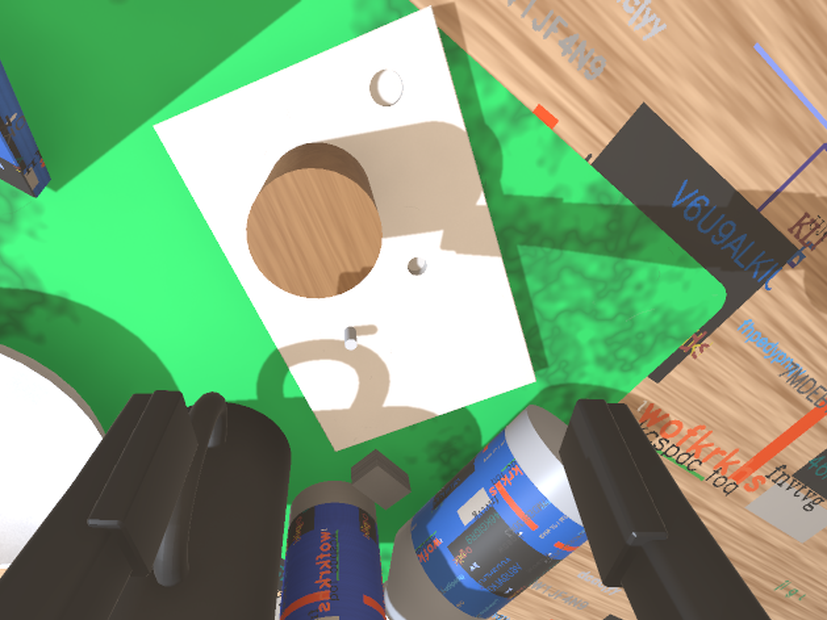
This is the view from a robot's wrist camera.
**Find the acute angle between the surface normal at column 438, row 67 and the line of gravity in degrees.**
about 0°

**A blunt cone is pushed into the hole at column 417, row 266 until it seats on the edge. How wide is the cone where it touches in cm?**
about 0.8 centimetres

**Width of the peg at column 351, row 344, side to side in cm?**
about 0.5 centimetres

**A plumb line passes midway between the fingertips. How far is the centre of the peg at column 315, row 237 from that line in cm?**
about 2.8 centimetres

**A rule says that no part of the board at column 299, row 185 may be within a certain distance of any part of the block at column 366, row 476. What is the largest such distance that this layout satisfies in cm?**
about 1.6 centimetres

